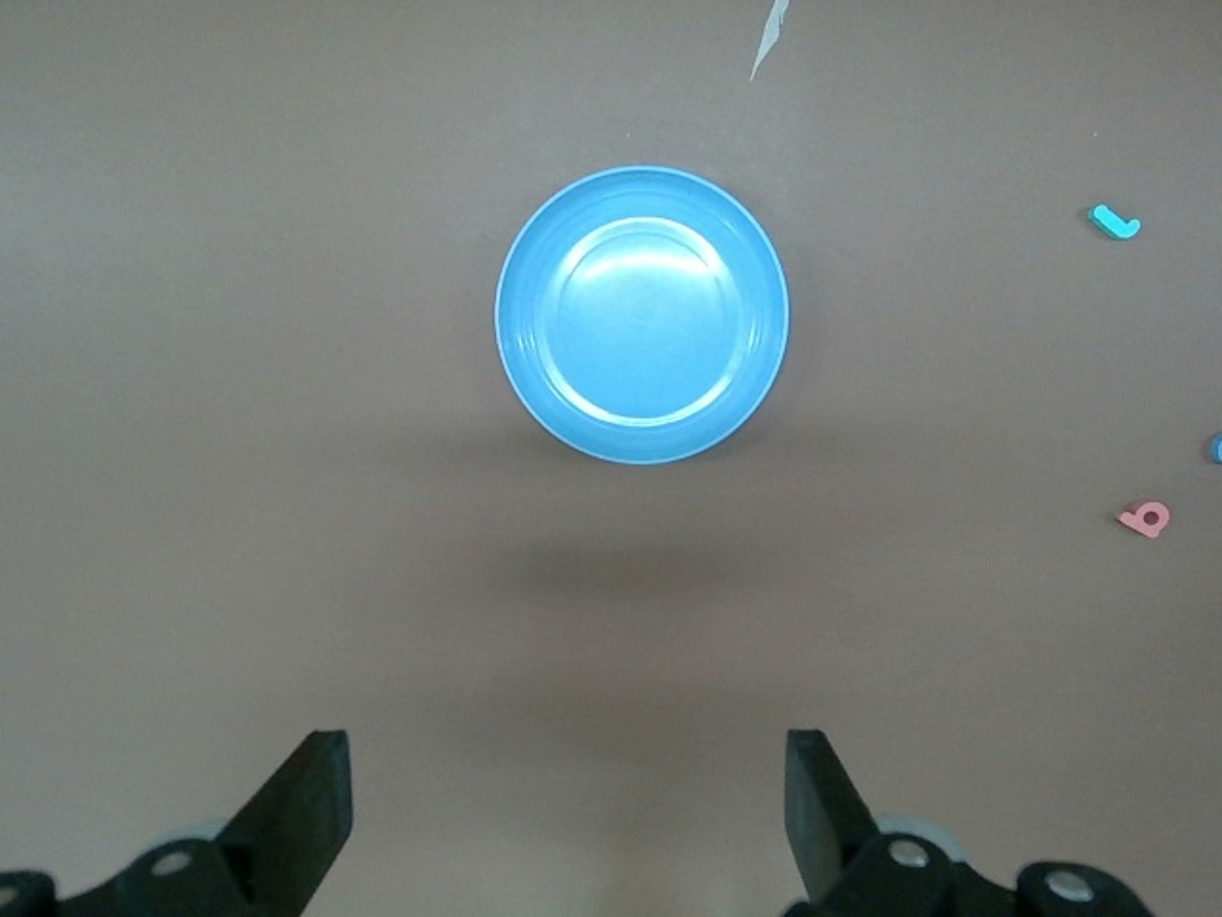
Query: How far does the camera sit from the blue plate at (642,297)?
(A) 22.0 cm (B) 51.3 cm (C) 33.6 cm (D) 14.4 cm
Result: (B) 51.3 cm
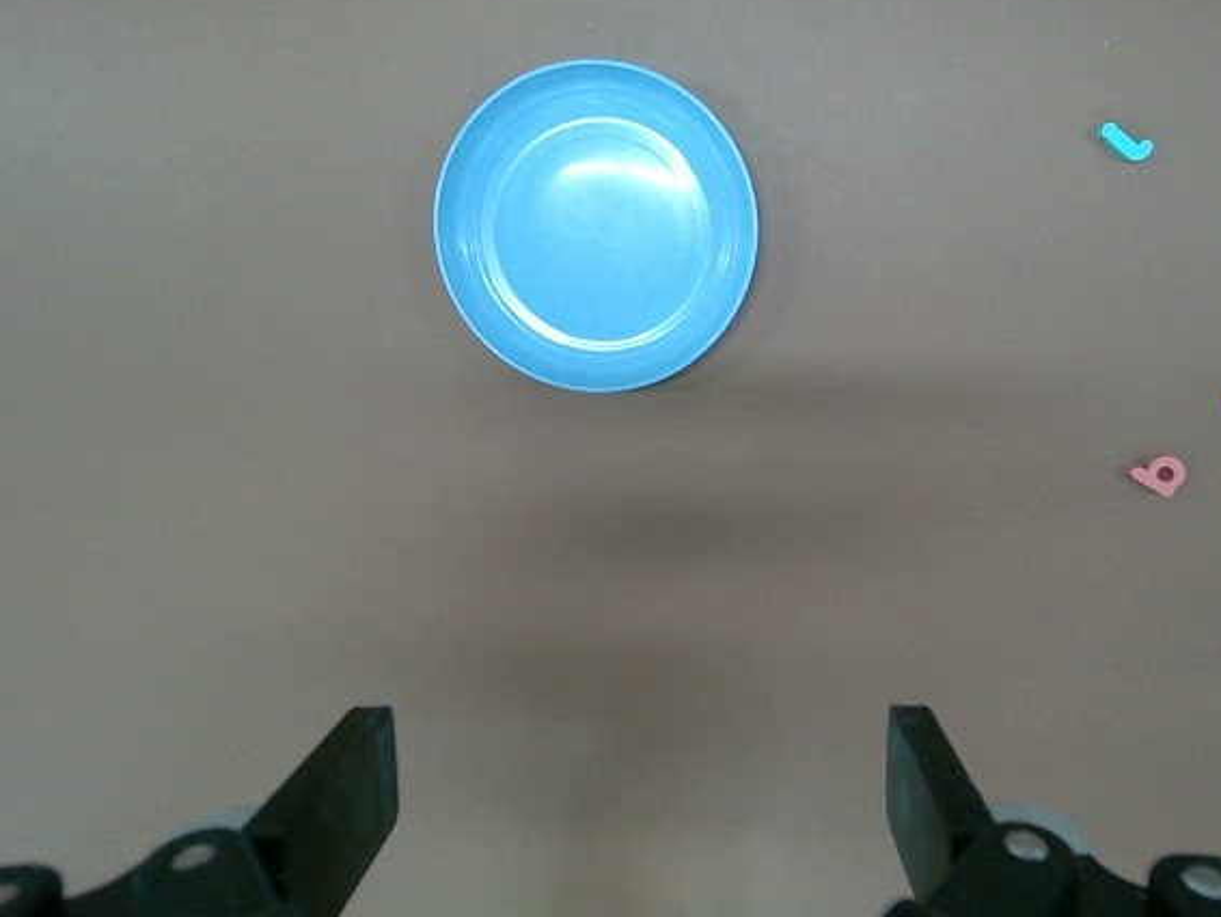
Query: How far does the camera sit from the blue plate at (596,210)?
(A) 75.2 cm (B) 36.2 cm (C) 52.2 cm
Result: (C) 52.2 cm
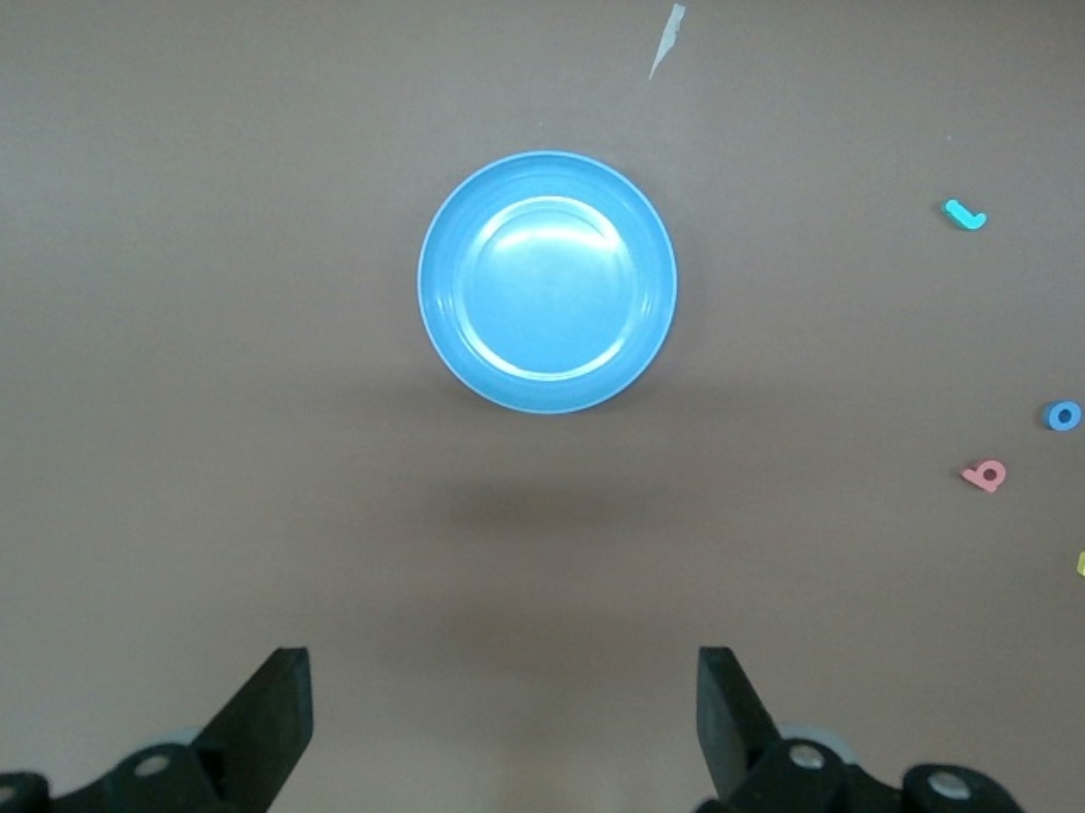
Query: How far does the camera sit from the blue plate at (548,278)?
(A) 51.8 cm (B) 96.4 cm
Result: (A) 51.8 cm
